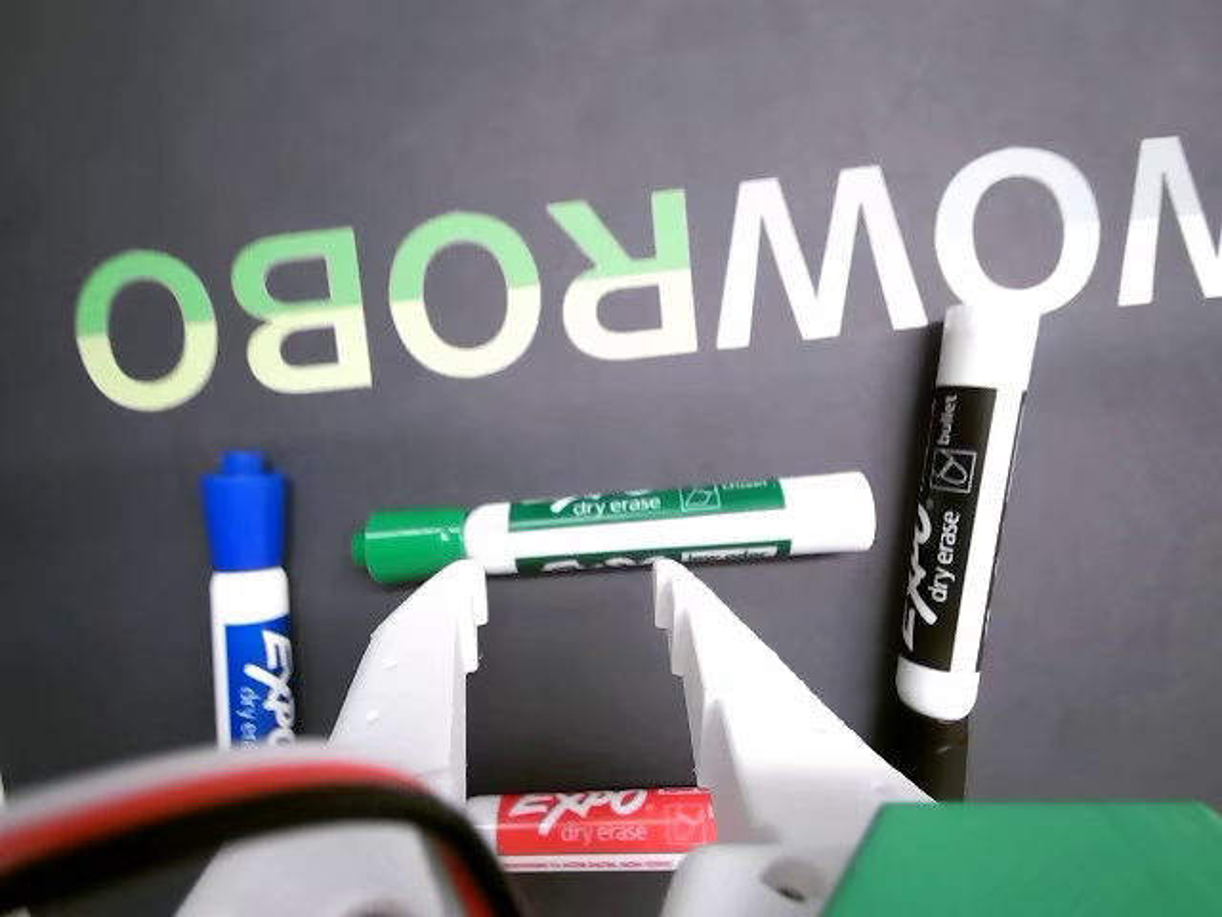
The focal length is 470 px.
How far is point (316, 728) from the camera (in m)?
0.164
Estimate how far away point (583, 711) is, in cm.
16.1
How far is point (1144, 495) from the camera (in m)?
0.148
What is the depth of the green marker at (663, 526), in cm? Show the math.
True size ≈ 16.2 cm
Opposite edges: (353, 552), (873, 510)
Apparent size = sqrt((873 - 353)^2 + (552 - 510)^2) = 522 px
Distance = focal length * true size / apparent size = 470 * 16.2 / 522 = 14.6 cm
